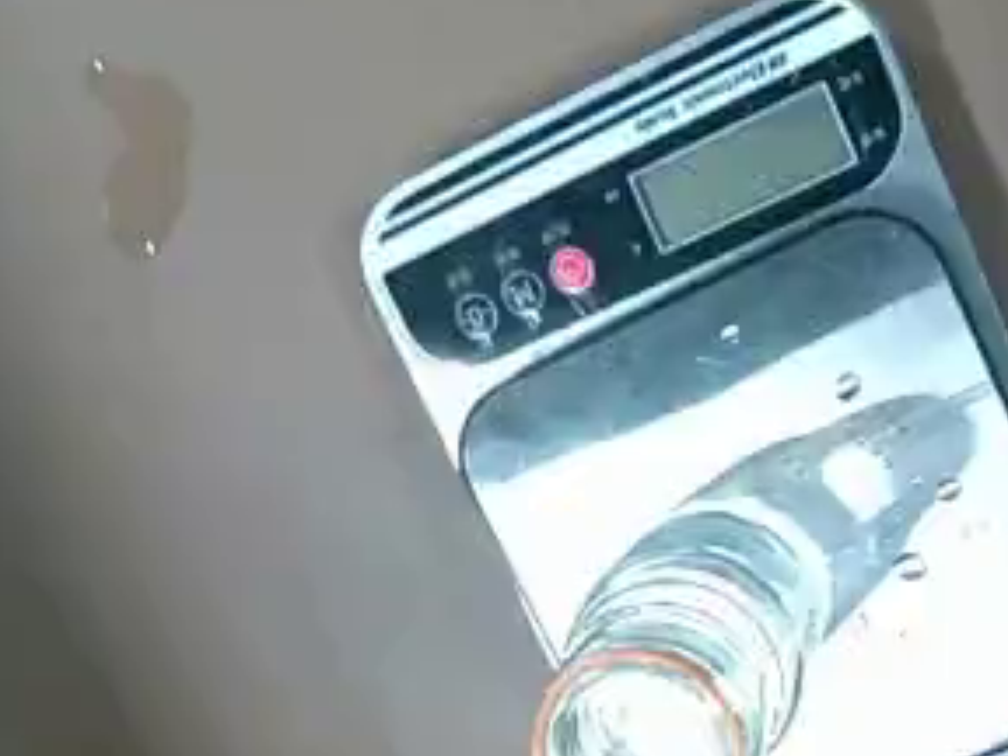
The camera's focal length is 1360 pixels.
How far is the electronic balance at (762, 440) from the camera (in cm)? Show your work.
Actual size ≈ 14.1 cm
Edge pixels: (508, 561), (1002, 328)
Apparent size = sqrt((1002 - 508)^2 + (561 - 328)^2) = 546 px
Distance = focal length * actual size / apparent size = 1360 * 14.1 / 546 = 35.1 cm
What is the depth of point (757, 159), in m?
0.34
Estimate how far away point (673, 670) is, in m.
0.26
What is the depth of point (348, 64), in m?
0.37
